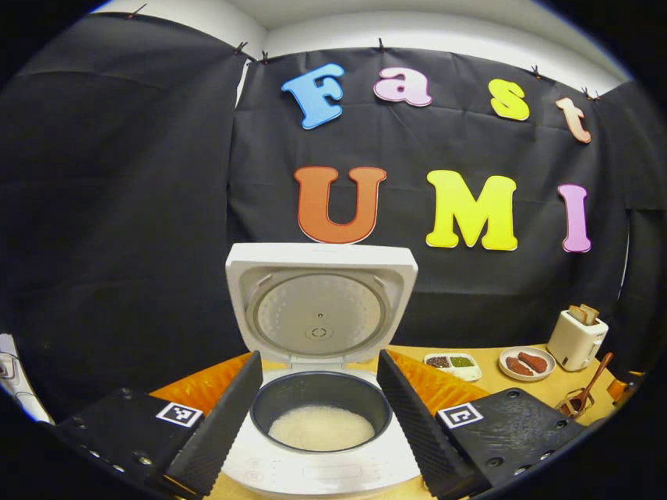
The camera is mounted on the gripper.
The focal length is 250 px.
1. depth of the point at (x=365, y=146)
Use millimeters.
approximately 765 millimeters
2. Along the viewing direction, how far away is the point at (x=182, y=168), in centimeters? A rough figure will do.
approximately 65 centimeters
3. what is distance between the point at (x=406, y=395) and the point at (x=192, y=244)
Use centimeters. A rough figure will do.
approximately 79 centimeters
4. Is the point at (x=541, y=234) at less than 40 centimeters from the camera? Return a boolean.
false
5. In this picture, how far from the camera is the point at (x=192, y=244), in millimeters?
approximately 711 millimeters
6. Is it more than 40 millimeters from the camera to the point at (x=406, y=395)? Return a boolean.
true
